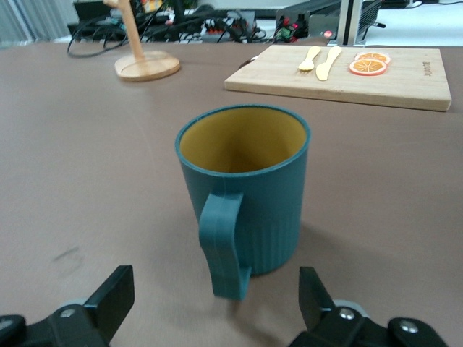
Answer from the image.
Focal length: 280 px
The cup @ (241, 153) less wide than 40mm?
No.
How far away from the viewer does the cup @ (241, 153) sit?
0.218m.
